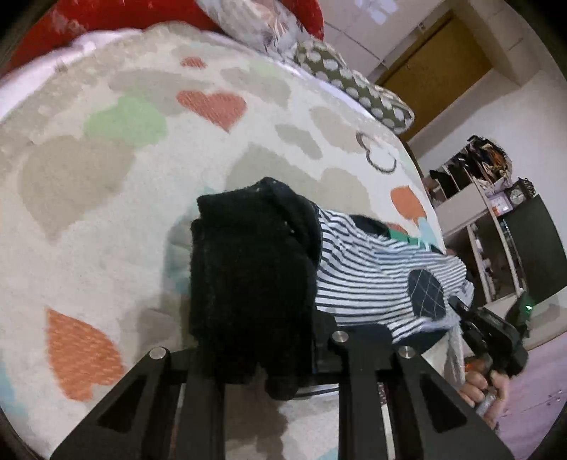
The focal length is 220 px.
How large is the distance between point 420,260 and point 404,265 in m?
0.06

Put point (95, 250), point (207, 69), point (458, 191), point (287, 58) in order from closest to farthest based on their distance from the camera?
point (95, 250) < point (207, 69) < point (287, 58) < point (458, 191)

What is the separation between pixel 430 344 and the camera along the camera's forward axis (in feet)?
0.67

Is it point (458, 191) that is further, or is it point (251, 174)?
point (458, 191)

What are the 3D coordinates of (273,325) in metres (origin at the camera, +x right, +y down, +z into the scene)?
(-0.003, 0.036, 0.085)

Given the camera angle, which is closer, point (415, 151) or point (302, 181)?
point (302, 181)

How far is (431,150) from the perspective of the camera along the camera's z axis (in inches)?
85.60

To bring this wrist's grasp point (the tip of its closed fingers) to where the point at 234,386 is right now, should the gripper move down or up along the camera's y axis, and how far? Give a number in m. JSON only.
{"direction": "down", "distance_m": 0.059}

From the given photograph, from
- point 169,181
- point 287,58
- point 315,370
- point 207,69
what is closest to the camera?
point 315,370

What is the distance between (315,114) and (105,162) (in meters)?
0.32

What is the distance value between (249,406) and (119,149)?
0.22 m

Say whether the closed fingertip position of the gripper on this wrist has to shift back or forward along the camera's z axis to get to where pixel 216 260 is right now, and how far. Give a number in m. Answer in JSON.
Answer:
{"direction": "back", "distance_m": 0.036}

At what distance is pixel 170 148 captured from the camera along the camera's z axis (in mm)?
166

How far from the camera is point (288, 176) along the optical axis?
0.726ft

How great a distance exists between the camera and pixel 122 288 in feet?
0.34

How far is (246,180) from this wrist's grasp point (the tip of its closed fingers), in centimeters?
11.0

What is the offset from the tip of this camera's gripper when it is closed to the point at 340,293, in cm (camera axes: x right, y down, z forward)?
(4.9, 1.0, 3.9)

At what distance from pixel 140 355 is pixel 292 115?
13.17 inches

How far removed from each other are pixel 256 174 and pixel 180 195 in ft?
0.25

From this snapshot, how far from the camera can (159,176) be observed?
15.0 centimetres

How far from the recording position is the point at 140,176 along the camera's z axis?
0.465 feet

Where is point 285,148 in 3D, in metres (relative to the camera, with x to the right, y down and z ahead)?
(0.004, -0.105, 0.242)

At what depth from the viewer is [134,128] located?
0.15 m

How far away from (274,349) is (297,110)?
0.34 metres

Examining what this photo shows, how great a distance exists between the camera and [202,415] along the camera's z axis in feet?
0.14

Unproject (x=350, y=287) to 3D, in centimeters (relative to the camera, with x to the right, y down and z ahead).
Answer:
(5.9, 4.2, 17.6)

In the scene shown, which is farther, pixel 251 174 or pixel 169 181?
pixel 251 174
